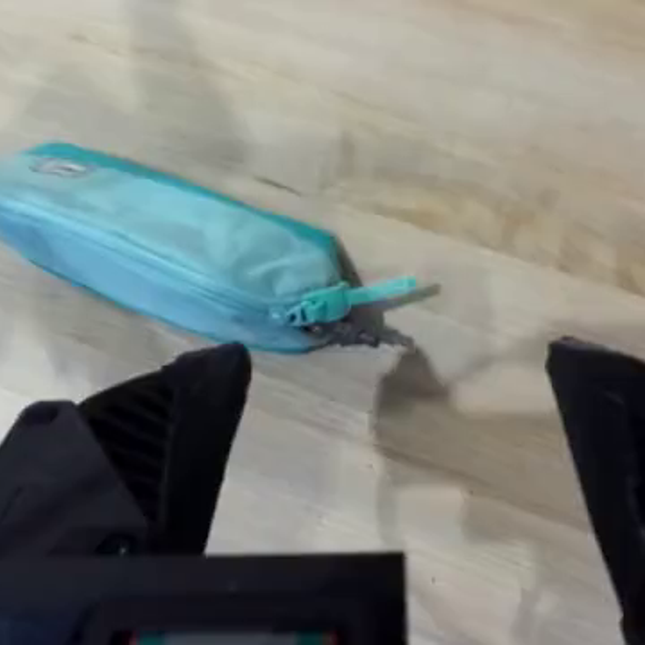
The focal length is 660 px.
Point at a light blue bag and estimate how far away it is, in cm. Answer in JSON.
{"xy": [221, 267], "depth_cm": 32.7}
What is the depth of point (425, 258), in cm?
39.3
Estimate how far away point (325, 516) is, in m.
0.39
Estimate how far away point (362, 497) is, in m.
0.39
